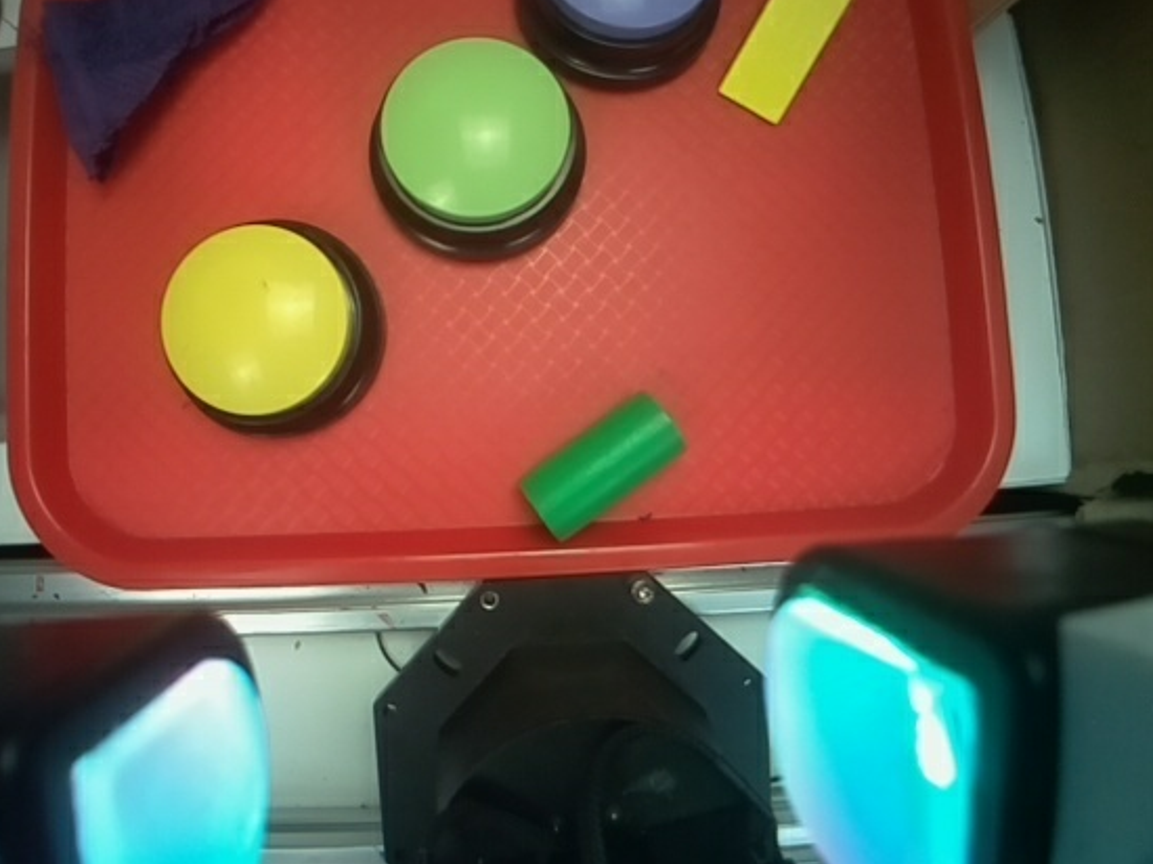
the bright green cylinder width: 3cm.
closest to lens, the yellow button @ [260, 321] or the red tray: The yellow button.
the folded purple cloth depth estimate: 27cm.
viewer distance to the green button @ [479, 133]: 25cm.
